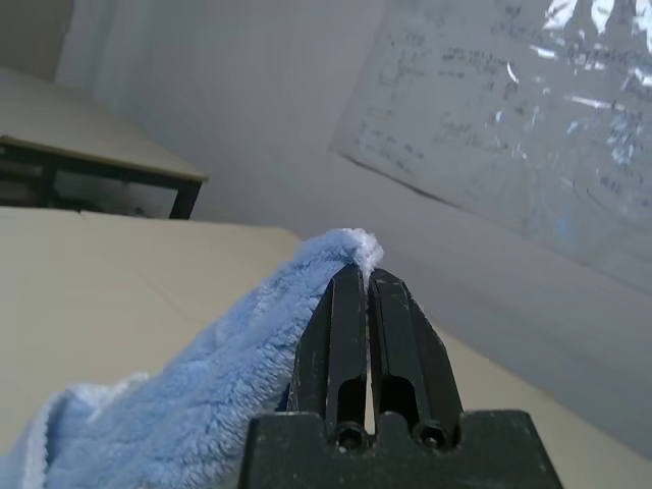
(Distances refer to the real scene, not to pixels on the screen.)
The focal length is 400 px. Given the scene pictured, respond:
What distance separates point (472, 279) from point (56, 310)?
3.693 feet

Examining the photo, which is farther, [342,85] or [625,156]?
[342,85]

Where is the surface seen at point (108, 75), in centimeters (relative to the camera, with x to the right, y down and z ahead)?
(-124.5, -99.4, 232.5)

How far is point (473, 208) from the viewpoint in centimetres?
128.6

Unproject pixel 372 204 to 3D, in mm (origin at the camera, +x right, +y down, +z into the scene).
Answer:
(187, -152, 1482)

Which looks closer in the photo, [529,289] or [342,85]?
[529,289]

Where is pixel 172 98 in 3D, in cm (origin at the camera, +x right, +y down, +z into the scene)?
(-78.9, -78.2, 211.8)

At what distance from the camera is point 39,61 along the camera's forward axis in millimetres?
2137

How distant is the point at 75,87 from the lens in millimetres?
2258

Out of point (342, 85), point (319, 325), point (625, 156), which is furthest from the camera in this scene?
point (342, 85)

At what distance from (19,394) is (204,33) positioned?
6.805 ft

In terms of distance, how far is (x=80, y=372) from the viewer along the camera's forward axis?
403 mm

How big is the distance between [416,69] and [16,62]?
80.70 inches

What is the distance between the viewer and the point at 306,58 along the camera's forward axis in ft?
5.519

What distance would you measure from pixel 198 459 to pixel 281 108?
1760 mm

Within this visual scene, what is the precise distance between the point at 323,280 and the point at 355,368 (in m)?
0.056

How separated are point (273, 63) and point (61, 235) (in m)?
1.394

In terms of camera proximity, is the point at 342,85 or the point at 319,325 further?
the point at 342,85

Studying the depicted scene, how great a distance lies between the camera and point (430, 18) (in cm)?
140.3

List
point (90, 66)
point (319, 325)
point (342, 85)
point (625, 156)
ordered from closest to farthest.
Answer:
point (319, 325), point (625, 156), point (342, 85), point (90, 66)

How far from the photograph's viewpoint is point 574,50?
45.75 inches

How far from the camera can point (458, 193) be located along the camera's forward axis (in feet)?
4.310

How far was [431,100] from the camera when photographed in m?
1.384
